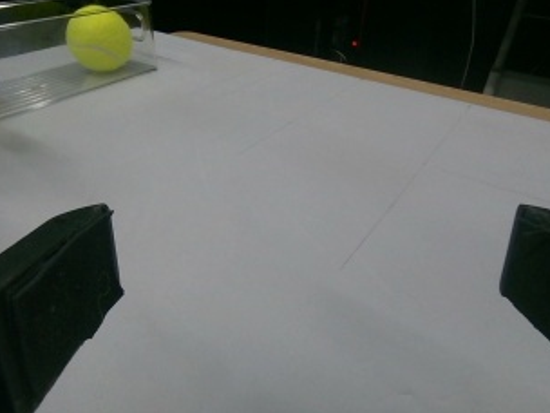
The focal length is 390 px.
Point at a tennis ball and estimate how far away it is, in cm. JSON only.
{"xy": [100, 38], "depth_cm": 38.2}
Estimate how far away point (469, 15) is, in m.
1.354
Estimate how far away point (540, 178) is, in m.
0.283
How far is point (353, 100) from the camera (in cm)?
39.2
